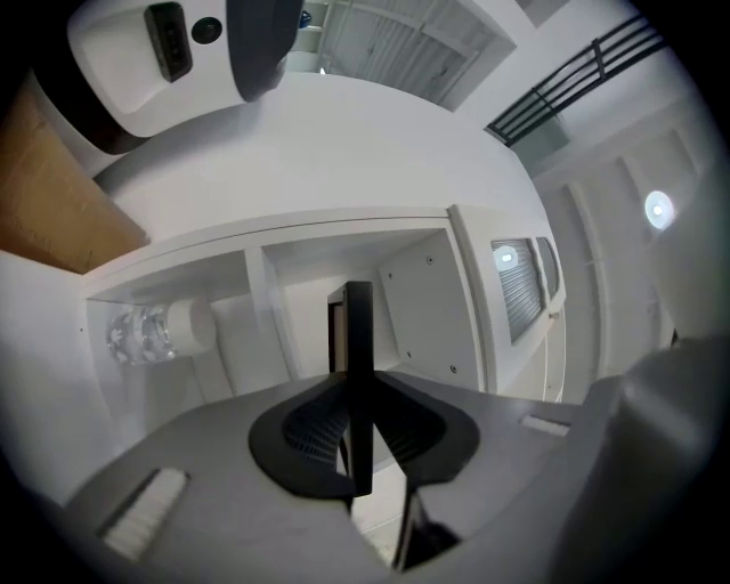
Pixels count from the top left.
In camera coordinates, pixel 308,284 has a depth of 15.2 in.
The 3D distance between pixel 242,264 and pixel 308,284 comes to 8.8 in.
Pixel 437,238 has a depth from the camera of 9.2 in.
As far as I can tell, pixel 220,183 is 12.7 in from the camera.
The depth of pixel 347,314 is 3.9 in.
Pixel 485,211 has a depth from the camera of 9.5 in.
